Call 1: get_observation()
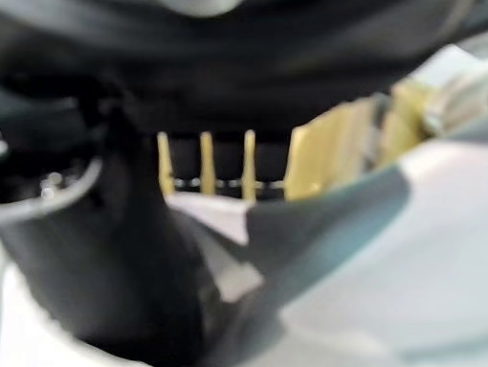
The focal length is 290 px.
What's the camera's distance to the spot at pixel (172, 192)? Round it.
Approximately 5 inches.
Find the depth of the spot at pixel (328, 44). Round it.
2 inches, roughly.
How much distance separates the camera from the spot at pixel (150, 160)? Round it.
About 3 inches.
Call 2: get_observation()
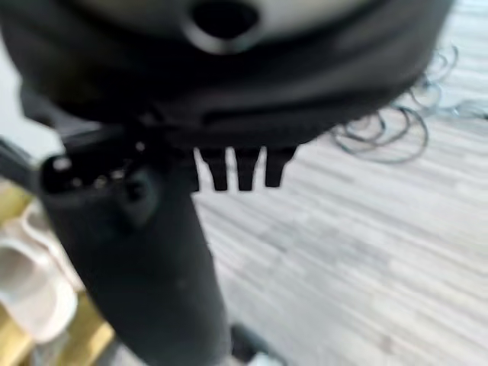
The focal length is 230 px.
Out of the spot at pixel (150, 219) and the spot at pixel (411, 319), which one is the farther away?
I think the spot at pixel (411, 319).
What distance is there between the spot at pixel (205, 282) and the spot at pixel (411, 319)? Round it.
About 22 inches apart.
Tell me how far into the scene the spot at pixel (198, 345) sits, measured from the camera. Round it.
The depth is 4 inches.
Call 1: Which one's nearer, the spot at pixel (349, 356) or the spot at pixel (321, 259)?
The spot at pixel (349, 356), it seems.
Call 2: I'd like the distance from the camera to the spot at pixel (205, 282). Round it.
4 inches or so.
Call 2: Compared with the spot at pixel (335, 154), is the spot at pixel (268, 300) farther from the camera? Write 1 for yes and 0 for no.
0
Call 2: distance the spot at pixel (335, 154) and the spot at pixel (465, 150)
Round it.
approx 13 inches
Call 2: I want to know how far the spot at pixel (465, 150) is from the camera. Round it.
Estimated at 25 inches.
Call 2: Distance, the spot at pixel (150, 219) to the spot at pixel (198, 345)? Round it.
approx 3 inches
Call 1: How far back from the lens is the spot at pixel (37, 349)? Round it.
It's 3 inches away.
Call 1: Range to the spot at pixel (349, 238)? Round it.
Maybe 5 inches.
